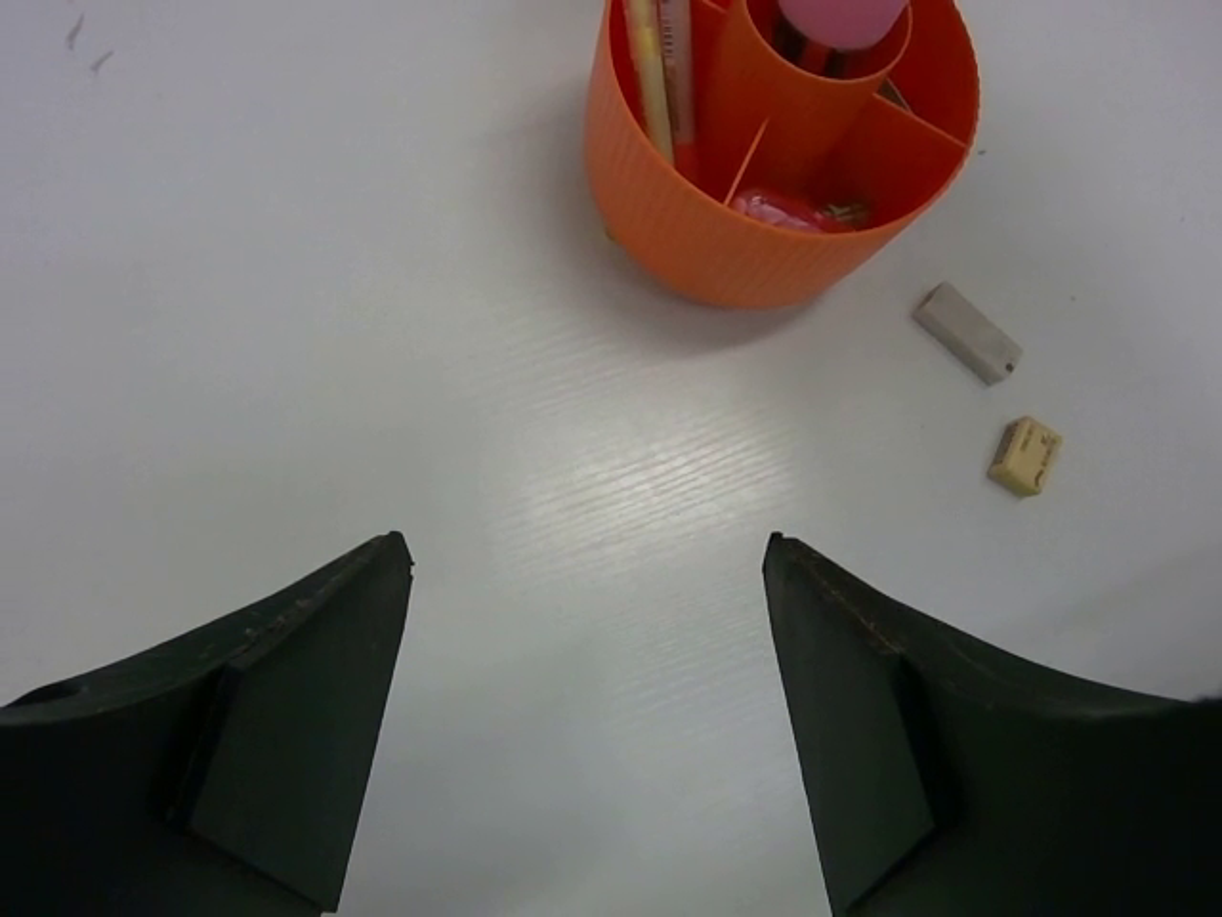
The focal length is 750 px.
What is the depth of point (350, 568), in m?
0.124
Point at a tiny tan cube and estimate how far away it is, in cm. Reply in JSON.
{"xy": [1026, 455], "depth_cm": 35.6}
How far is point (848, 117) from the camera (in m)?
0.275
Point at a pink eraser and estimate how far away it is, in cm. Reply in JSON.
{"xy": [774, 207], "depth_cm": 29.5}
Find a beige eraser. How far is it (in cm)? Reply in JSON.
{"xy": [967, 331], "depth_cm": 36.6}
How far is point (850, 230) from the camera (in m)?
0.316
